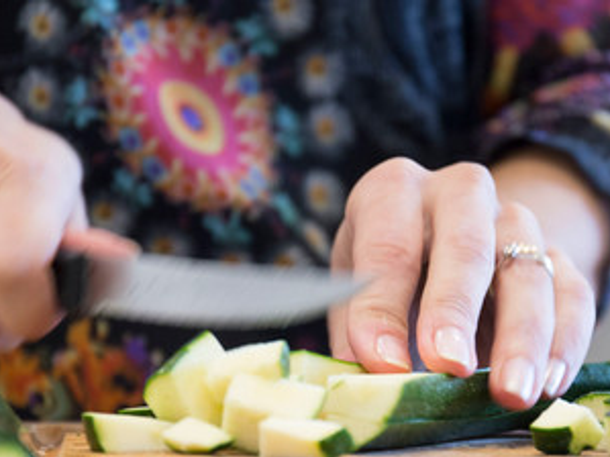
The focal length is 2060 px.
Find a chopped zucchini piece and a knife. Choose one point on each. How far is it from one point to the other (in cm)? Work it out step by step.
Chopped zucchini piece: at (266, 404), depth: about 66.2 cm
Knife: at (194, 290), depth: about 72.8 cm
Gap in the image plane: about 4.8 cm
Depth gap = 72.8 - 66.2 = 6.6 cm
Total distance = sqrt(gap in the image plane^2 + depth gap^2) = sqrt(4.8^2 + 6.6^2) = 8.2 cm
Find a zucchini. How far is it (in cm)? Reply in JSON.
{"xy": [441, 392], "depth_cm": 69.3}
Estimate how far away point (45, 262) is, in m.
0.700
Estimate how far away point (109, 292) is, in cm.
71.6
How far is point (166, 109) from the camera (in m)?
0.881
